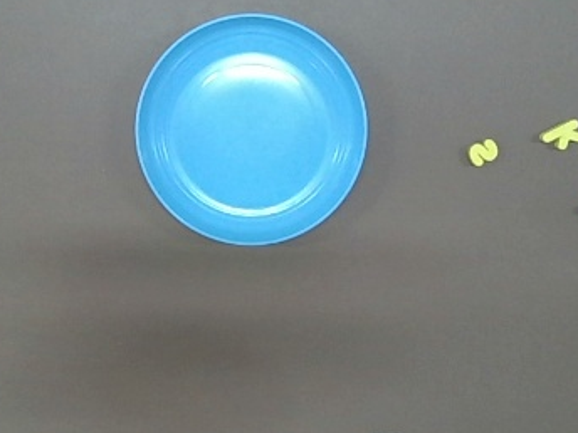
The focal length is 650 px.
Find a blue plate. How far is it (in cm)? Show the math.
Location: (252, 108)
Edge pixels: (136, 129), (367, 129)
Size in pixels = 367 - 136 = 231 px
Physical size: about 19.6 cm
Depth = focal length * physical size / size in pixels = 650 * 19.6 / 231 = 55.2 cm
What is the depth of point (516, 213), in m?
0.587
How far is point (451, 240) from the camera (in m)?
0.592
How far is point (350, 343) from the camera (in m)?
0.609
